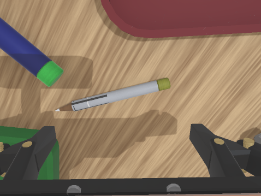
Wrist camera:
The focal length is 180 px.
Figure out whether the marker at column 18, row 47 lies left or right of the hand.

left

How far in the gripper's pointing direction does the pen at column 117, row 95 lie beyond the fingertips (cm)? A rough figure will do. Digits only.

4

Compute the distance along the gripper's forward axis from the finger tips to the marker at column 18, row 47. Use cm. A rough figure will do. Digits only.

4

